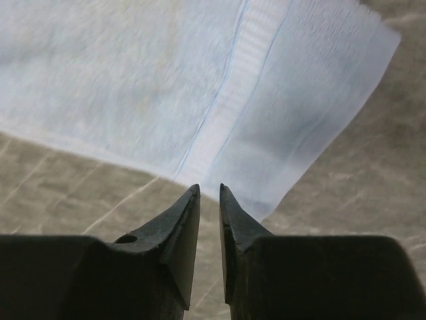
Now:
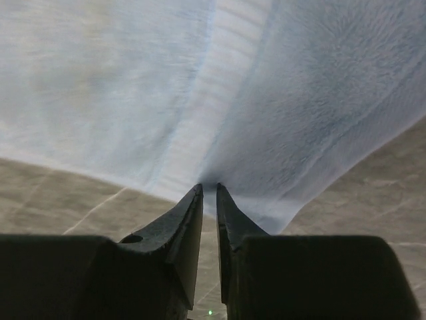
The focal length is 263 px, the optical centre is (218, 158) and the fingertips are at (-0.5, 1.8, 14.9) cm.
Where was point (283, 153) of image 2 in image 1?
[273, 151]
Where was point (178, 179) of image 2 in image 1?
[197, 169]
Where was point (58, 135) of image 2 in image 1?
[118, 132]
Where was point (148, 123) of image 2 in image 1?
[183, 126]
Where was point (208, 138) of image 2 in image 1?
[222, 137]
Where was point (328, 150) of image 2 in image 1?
[300, 147]
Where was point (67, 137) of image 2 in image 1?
[124, 134]
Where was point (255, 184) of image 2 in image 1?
[253, 176]
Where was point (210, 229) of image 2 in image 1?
[215, 219]
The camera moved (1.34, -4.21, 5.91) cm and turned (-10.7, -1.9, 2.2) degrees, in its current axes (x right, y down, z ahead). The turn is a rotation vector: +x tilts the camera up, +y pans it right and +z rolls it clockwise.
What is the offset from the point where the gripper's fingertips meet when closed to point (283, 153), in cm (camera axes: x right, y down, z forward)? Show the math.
Match in image 1: (273, 151)
Lens distortion: small
Without the rotation = (273, 151) rotated by (10.7, 1.9, -2.2) degrees = (282, 98)
Parallax in y = 98 − 153 = -55 px
Pixels from centre = 98 − 158 = -60 px
Depth = (focal length × move down − pixels from centre × move ahead) / parallax = (263 × (-4.21) − (-60) × 5.91) / (-55) = (-1107.23 − (-354.6)) / (-55) = -752.63 / (-55) = 13.7 cm
Right of the camera = (x − centre x) × depth / focal length = (283 − 218) × 13.7 / 263 = 3.4 cm
Down from the camera = (y − centre y) × depth / focal length = (153 − 158) × 13.7 / 263 = -0.3 cm
Offset = (right, down, depth) − fingertips = (3.4, -0.3, 13.7) − (-0.5, 1.8, 14.9) = (3.9, -2.1, -1.2) cm
Between the fingers? no
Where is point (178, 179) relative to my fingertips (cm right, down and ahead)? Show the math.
Match in image 1: (197, 169)
Lens distortion: small
Without the rotation = (197, 169) rotated by (10.7, 1.9, -2.2) degrees = (205, 120)
Parallax in y = 120 − 179 = -59 px
Pixels from centre = 120 − 158 = -38 px
Depth = (focal length × move down − pixels from centre × move ahead) / parallax = (263 × (-4.21) − (-38) × 5.91) / (-59) = (-1107.23 − (-224.58)) / (-59) = -882.65 / (-59) = 15.0 cm
Right of the camera = (x − centre x) × depth / focal length = (178 − 218) × 15.0 / 263 = -2.3 cm
Down from the camera = (y − centre y) × depth / focal length = (179 − 158) × 15.0 / 263 = 1.2 cm
Offset = (right, down, depth) − fingertips = (-2.3, 1.2, 15.0) − (-0.5, 1.8, 14.9) = (-1.8, -0.6, 0.1) cm
Between the fingers? maybe
